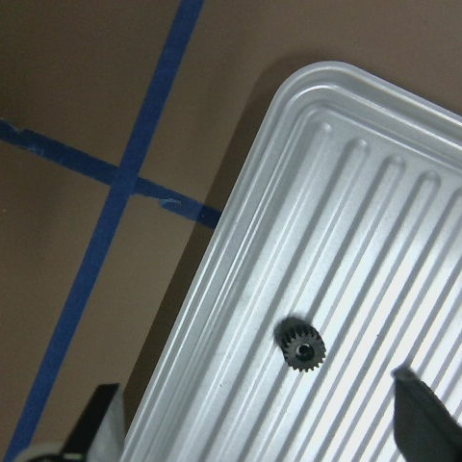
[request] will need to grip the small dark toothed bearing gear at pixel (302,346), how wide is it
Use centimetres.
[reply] Around 2.0 cm, I'd say.
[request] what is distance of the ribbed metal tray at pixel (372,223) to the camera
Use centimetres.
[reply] Roughly 22.4 cm from the viewpoint.
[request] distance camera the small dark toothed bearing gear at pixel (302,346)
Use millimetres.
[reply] 229 mm from the camera.
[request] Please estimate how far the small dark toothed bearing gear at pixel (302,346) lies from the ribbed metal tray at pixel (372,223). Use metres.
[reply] Roughly 0.071 m in a straight line.
